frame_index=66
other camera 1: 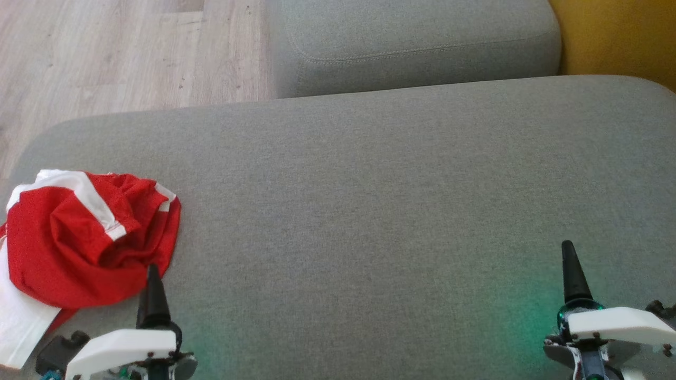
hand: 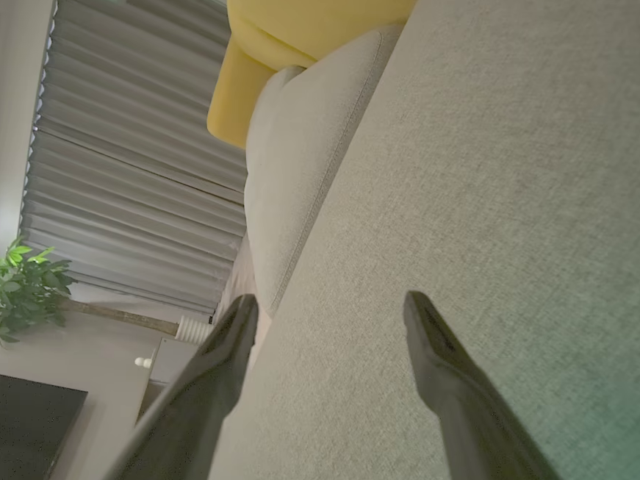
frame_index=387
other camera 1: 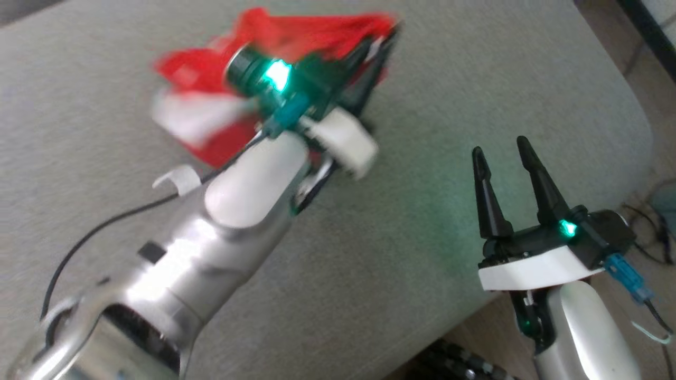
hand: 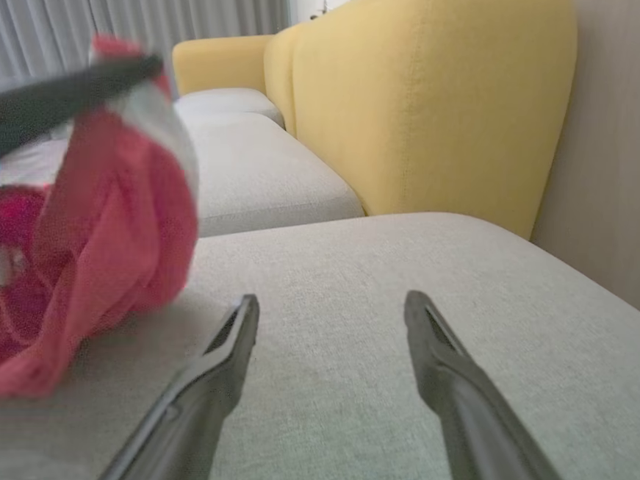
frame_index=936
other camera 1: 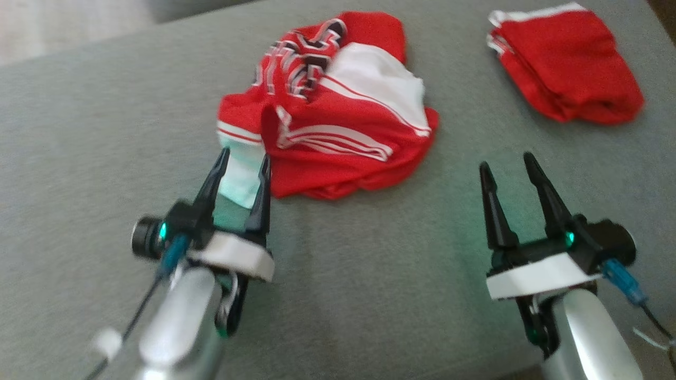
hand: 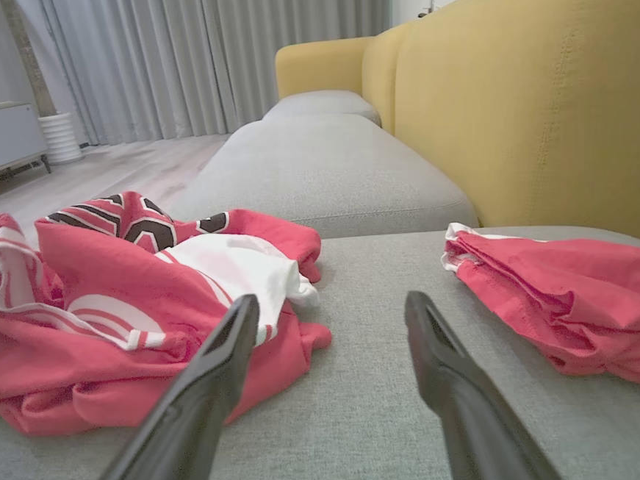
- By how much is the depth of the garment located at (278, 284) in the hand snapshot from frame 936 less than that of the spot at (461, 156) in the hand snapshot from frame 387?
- 0.36 meters
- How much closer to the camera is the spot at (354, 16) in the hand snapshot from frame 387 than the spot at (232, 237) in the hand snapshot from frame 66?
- 3.13 meters
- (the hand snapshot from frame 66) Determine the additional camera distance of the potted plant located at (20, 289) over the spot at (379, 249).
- 2.63 meters
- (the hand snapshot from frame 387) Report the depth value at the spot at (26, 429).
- 0.19 meters
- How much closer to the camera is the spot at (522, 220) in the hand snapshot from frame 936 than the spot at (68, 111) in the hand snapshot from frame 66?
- 2.72 meters
